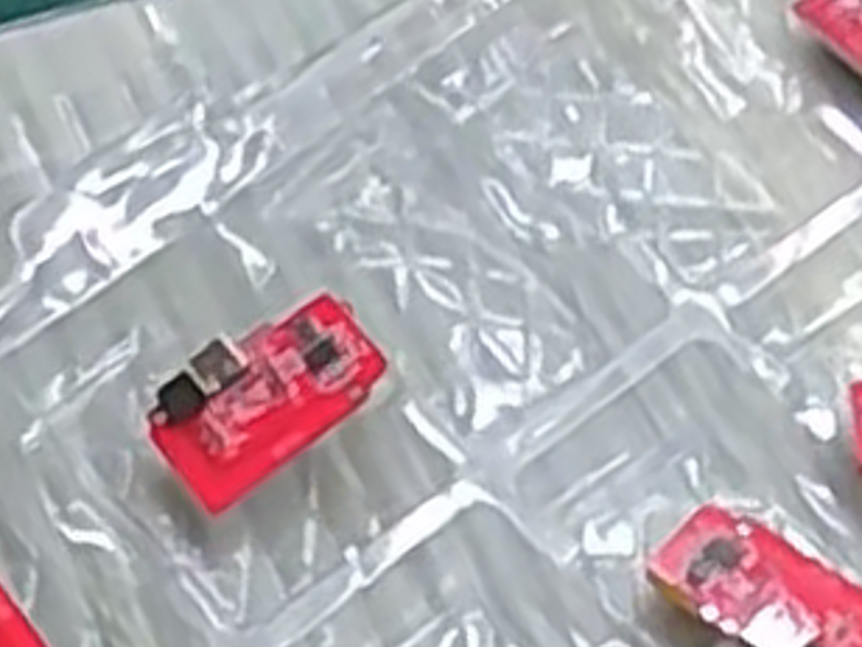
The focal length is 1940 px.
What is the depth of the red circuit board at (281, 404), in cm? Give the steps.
Edges: (167, 466), (356, 318)
Physical size ≈ 3.7 cm
Size in pixels = sqrt((356 - 167)^2 + (466 - 318)^2) = 240 px
Depth = focal length * physical size / size in pixels = 1940 * 3.7 / 240 = 29.9 cm
